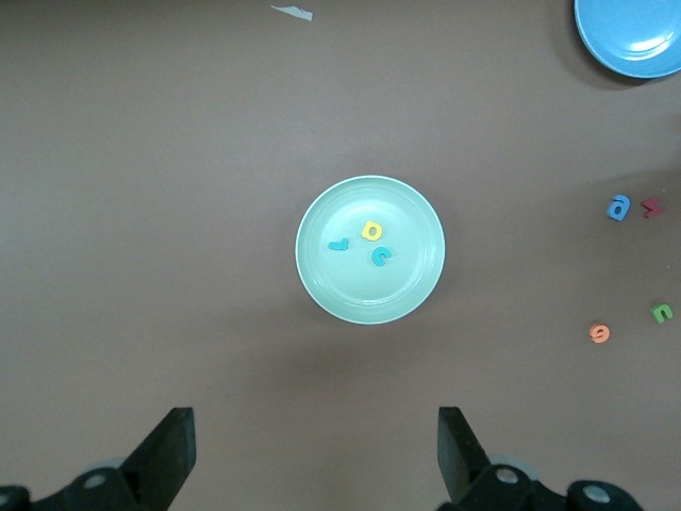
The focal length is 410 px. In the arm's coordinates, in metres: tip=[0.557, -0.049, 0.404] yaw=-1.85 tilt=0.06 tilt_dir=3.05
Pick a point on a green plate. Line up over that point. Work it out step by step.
Green plate: at (319, 282)
Where the gripper would land: (332, 262)
Gap right in the picture ≈ -0.018 m
Gap up in the picture ≈ -0.027 m
Picture right, in the arm's axes = (cos(yaw), sin(yaw)) = (cos(-1.85), sin(-1.85)) = (-0.276, -0.961)
Picture up, in the arm's axes = (-sin(yaw), cos(yaw)) = (0.961, -0.276)
Move = gap right * picture right + gap up * picture up = -0.018 * (-0.276, -0.961) + (-0.027) * (0.961, -0.276) = (-0.021, 0.025) m
Goal = tip + move = (0.557, -0.049) + (-0.021, 0.025) = (0.536, -0.024) m
Length of the move = sqrt((-0.021)^2 + 0.025^2) = 0.033 m
Lined up already (within 0.02 m)? 0.033 >= 0.02, so no
